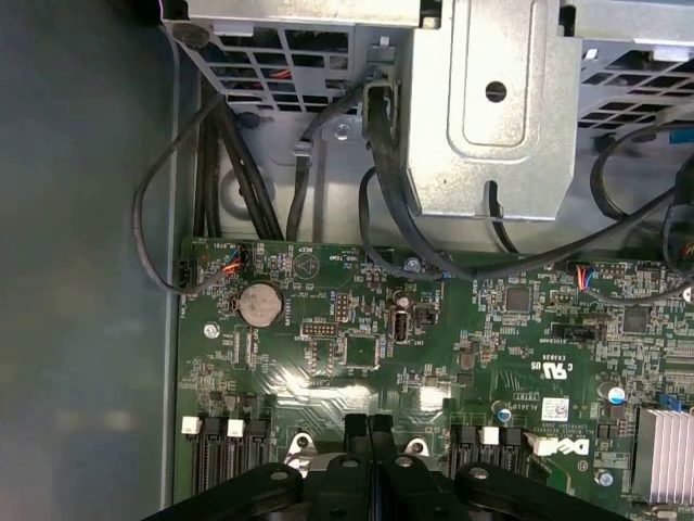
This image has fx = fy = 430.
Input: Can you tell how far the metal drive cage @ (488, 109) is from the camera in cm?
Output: 12.2 cm
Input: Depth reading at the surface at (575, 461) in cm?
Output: 20.9 cm
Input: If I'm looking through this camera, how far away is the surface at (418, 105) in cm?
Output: 12.2 cm
